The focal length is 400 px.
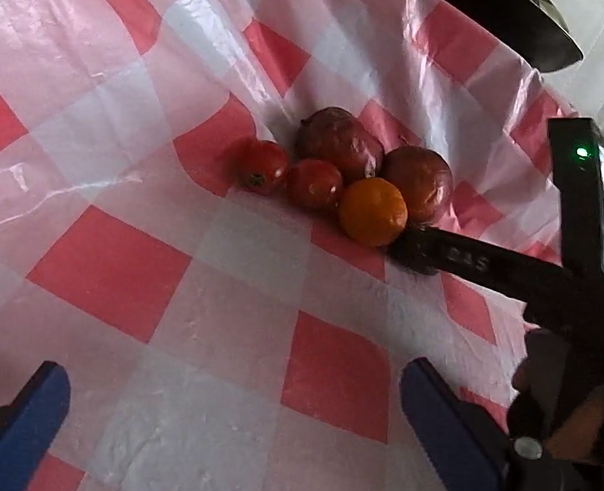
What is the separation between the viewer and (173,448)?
12.0 cm

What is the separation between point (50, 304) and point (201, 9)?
18.7 cm

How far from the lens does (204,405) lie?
5.42 inches

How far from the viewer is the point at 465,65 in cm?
28.4

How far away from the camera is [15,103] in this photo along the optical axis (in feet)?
0.37

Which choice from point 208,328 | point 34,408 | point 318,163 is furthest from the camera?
point 318,163

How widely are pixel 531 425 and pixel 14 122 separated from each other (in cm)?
27.4

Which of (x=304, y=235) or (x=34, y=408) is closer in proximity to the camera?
(x=34, y=408)

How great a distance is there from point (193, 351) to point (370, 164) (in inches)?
7.29

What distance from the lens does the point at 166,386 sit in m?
0.14

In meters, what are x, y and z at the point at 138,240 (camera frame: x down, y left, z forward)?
(-0.002, 0.076, 0.177)

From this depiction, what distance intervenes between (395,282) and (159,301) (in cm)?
16.0

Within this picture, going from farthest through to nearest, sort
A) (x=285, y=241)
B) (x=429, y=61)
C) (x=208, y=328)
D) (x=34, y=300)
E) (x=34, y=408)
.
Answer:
(x=429, y=61) → (x=285, y=241) → (x=208, y=328) → (x=34, y=300) → (x=34, y=408)

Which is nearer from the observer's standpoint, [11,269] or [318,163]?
[11,269]

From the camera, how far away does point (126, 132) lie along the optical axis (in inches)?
6.71

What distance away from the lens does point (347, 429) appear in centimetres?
16.2

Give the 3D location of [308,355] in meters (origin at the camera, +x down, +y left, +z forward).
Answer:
(0.051, -0.004, 0.182)

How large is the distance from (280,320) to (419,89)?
0.734ft

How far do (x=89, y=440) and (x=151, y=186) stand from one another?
13.8 cm

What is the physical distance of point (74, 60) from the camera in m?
0.12

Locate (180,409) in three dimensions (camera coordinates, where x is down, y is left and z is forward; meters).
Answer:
(0.059, 0.042, 0.131)

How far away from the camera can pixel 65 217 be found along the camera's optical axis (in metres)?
0.16

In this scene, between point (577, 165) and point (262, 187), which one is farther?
point (262, 187)
